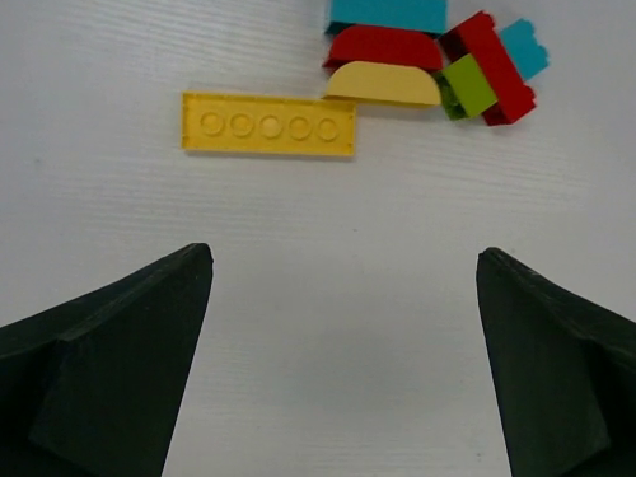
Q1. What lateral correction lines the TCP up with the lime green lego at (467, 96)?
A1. 65 millimeters right.

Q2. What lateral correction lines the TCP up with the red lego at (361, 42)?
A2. 6 millimeters right.

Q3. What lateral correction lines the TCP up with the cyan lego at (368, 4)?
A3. 10 millimeters right.

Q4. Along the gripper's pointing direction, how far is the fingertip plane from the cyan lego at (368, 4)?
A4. 160 millimeters.

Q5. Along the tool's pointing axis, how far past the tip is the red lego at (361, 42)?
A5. 146 millimeters.

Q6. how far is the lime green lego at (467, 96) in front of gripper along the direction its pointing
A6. 137 millimeters.

